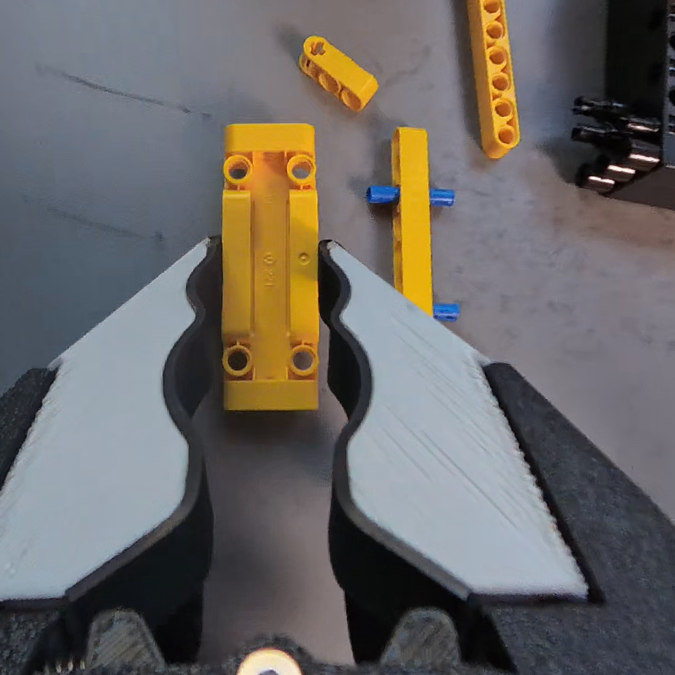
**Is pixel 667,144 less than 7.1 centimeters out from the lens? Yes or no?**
no

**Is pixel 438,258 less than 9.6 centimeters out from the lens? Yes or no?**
no

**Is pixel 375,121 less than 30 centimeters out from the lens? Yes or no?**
yes

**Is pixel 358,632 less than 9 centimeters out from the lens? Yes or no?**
no

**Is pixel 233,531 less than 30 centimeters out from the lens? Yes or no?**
yes

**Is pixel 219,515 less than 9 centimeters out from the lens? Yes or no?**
no

